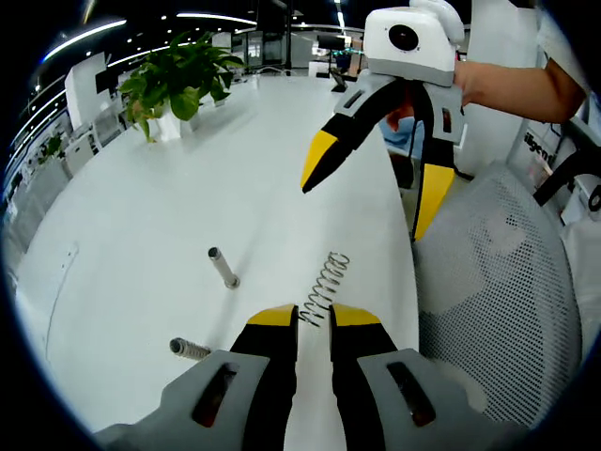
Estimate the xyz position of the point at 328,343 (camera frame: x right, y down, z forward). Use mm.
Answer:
(18, 115, 159)

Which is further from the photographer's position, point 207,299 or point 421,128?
point 421,128

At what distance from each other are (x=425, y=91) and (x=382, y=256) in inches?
7.35

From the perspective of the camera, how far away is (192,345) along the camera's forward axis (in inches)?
4.47

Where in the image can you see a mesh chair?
(497, 311)

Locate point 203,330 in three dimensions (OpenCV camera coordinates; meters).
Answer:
(-0.104, 0.109, 0.155)

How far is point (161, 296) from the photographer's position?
16.9 cm

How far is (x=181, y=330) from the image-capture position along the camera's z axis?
0.15m

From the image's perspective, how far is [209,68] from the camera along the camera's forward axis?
0.34m

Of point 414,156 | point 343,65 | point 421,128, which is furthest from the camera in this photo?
point 343,65

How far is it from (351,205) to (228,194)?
187 mm

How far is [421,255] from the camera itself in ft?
0.75

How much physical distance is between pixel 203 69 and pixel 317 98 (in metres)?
0.52

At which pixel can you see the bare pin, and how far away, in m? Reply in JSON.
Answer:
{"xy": [223, 267], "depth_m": 0.163}

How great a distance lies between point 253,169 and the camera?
1.098ft

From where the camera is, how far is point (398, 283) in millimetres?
204

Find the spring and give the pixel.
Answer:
(322, 286)

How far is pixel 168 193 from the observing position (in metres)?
0.29

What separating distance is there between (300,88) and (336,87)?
192 mm

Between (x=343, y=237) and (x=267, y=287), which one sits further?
(x=343, y=237)
